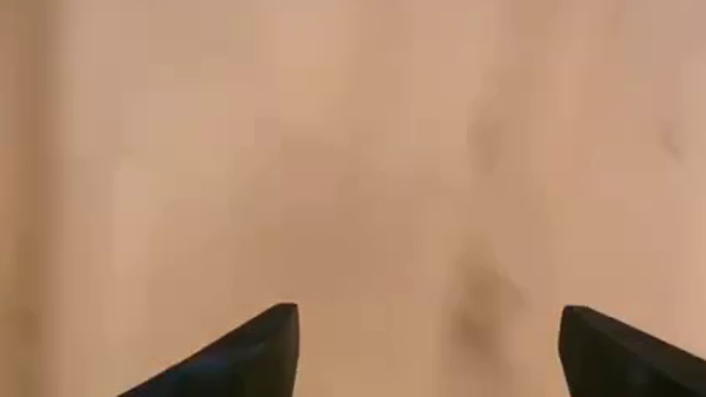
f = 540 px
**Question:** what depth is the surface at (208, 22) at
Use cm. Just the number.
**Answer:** 24.0

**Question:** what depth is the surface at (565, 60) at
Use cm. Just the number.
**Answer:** 24.4

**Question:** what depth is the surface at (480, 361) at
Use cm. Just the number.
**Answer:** 24.4

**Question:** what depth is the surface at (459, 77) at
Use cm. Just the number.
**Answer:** 24.3

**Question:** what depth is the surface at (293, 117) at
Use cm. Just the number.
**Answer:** 24.1

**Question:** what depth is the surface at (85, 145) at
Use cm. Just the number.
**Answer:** 23.9

